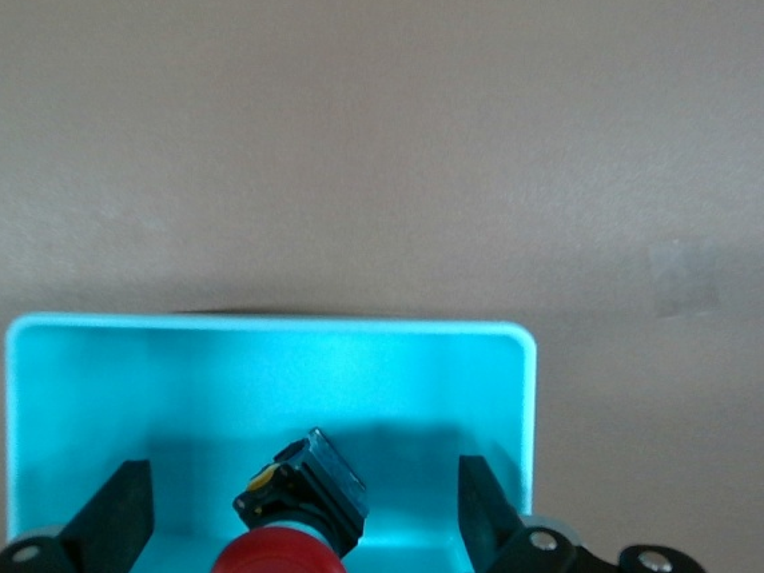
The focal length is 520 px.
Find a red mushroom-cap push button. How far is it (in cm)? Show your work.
Pixel: (279, 570)
Endpoints: (219, 557), (337, 557)
Span in pixels = 337 - 219 = 118 px
True span ~ 3.1 cm
Depth = focal length * true span / span in pixels = 520 * 3.1 / 118 = 13.7 cm
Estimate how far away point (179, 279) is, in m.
0.206
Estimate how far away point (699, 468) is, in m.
0.199
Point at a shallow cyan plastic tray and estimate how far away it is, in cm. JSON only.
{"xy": [44, 390], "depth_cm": 14.9}
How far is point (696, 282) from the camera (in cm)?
19.7
